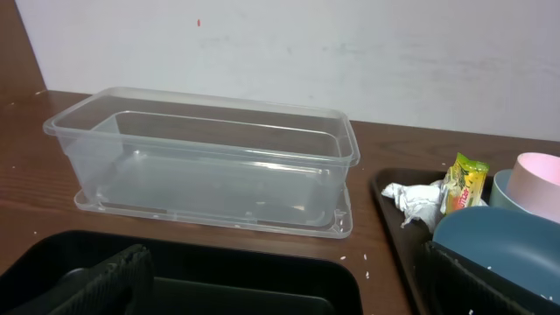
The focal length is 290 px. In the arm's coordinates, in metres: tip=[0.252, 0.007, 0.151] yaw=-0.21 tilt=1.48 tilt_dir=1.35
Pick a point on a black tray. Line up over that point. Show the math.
Black tray: pixel (220, 280)
Going straight down, the gripper lands: below the image
Gap right in the image ≈ -0.039 m
Gap up in the image ≈ 0.098 m
Image right, in the arm's axes = (cos(yaw), sin(yaw)) = (cos(-0.21), sin(-0.21)) = (0.978, -0.208)
Image up, in the arm's axes = (-sin(yaw), cos(yaw)) = (0.208, 0.978)
Move = gap right × image right + gap up × image up = -0.039 × (0.978, -0.208) + 0.098 × (0.208, 0.978) = (-0.018, 0.104) m
Goal = tip + move = (0.252, 0.007) + (-0.018, 0.104) = (0.234, 0.111) m
Distance to move = √((-0.018)² + 0.104²) = 0.106 m
Already lined up (within 0.02 m)? 0.106 ≥ 0.02, so no
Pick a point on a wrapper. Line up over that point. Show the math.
Wrapper: pixel (464, 183)
Going straight down, the gripper lands: below the image
Gap right in the image ≈ 0.238 m
Gap up in the image ≈ 0.218 m
Image right, in the arm's axes = (cos(yaw), sin(yaw)) = (cos(-0.21), sin(-0.21)) = (0.978, -0.208)
Image up, in the arm's axes = (-sin(yaw), cos(yaw)) = (0.208, 0.978)
Move = gap right × image right + gap up × image up = 0.238 × (0.978, -0.208) + 0.218 × (0.208, 0.978) = (0.278, 0.164) m
Goal = tip + move = (0.252, 0.007) + (0.278, 0.164) = (0.530, 0.171) m
Distance to move = √(0.278² + 0.164²) = 0.323 m
Already lined up (within 0.02 m)? 0.323 ≥ 0.02, so no
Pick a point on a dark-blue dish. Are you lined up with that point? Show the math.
Dark-blue dish: pixel (490, 231)
Going straight down, the gripper lands: below the image
Gap right in the image ≈ 0.246 m
Gap up in the image ≈ 0.161 m
Image right, in the arm's axes = (cos(yaw), sin(yaw)) = (cos(-0.21), sin(-0.21)) = (0.978, -0.208)
Image up, in the arm's axes = (-sin(yaw), cos(yaw)) = (0.208, 0.978)
Move = gap right × image right + gap up × image up = 0.246 × (0.978, -0.208) + 0.161 × (0.208, 0.978) = (0.274, 0.106) m
Goal = tip + move = (0.252, 0.007) + (0.274, 0.106) = (0.526, 0.113) m
Distance to move = √(0.274² + 0.106²) = 0.294 m
Lined up (within 0.02 m)? 0.294 ≥ 0.02, so no
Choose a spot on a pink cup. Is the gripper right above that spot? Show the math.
Pink cup: pixel (538, 178)
Going straight down, the gripper lands: below the image
Gap right in the image ≈ 0.284 m
Gap up in the image ≈ 0.183 m
Image right, in the arm's axes = (cos(yaw), sin(yaw)) = (cos(-0.21), sin(-0.21)) = (0.978, -0.208)
Image up, in the arm's axes = (-sin(yaw), cos(yaw)) = (0.208, 0.978)
Move = gap right × image right + gap up × image up = 0.284 × (0.978, -0.208) + 0.183 × (0.208, 0.978) = (0.316, 0.120) m
Goal = tip + move = (0.252, 0.007) + (0.316, 0.120) = (0.568, 0.127) m
Distance to move = √(0.316² + 0.120²) = 0.338 m
Lined up (within 0.02 m)? 0.338 ≥ 0.02, so no
